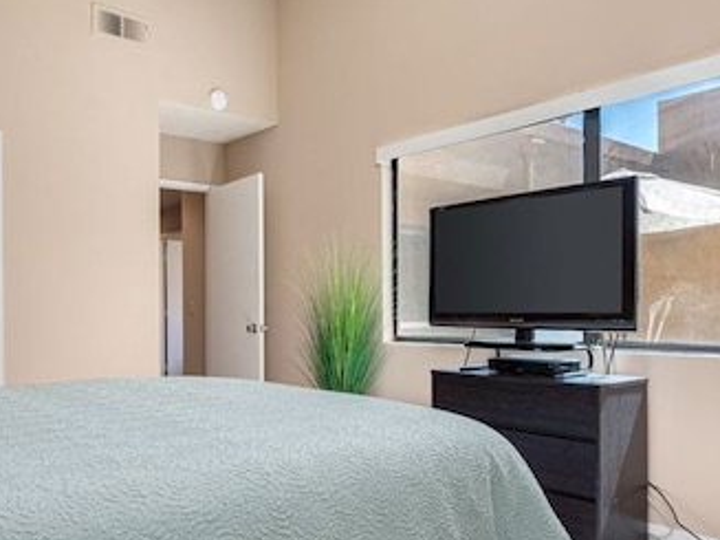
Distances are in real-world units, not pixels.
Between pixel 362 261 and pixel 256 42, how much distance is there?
6.20 ft

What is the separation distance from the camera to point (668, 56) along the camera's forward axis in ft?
10.6

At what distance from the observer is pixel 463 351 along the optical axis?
3.89 meters

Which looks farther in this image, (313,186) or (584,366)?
(313,186)

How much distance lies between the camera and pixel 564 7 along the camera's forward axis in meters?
3.59

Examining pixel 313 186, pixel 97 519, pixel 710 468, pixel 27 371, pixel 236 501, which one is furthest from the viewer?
pixel 313 186

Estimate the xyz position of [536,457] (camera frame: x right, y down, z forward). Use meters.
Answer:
(0.71, 0.79, 3.01)

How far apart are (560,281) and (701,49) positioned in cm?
105

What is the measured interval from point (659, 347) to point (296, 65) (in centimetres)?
309

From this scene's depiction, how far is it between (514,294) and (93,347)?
251 cm

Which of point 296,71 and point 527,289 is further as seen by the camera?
point 296,71

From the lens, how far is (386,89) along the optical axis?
4405 millimetres

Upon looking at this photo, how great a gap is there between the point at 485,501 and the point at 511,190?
8.89ft

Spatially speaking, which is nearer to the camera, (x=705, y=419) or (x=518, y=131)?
(x=705, y=419)

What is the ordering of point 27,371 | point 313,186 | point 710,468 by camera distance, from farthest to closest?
point 313,186 → point 27,371 → point 710,468

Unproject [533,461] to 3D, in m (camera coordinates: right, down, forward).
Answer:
(0.70, 0.81, 3.02)

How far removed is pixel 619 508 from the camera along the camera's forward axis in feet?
9.65

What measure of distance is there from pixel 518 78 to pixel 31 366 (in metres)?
3.11

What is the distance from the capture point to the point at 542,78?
3654mm

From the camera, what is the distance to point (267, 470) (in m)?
1.15

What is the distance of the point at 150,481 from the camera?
101cm

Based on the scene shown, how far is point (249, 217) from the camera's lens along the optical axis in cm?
495

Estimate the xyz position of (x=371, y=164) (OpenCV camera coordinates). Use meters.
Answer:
(0.04, -0.66, 4.48)
